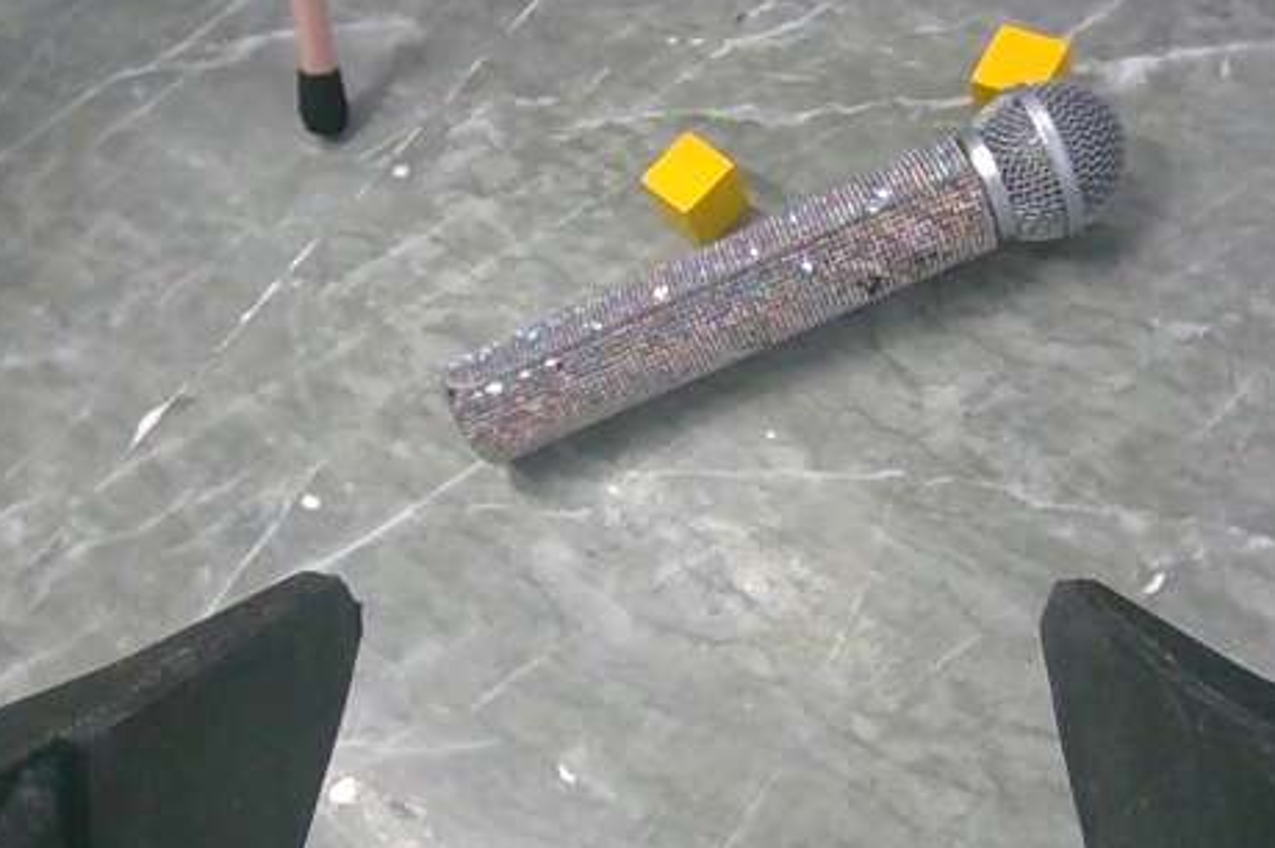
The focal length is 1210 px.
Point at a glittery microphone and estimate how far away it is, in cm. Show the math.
Position in the image: (1004, 184)
Endpoints: (468, 440), (1117, 126)
Size in the image = √((1117 − 468)² + (440 − 126)²) = 721 px
True size ≈ 22.7 cm
Depth = focal length × true size / size in the image = 1210 × 22.7 / 721 = 38.1 cm
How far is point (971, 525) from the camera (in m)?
0.374
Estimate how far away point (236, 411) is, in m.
0.463
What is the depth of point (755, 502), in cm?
39.4
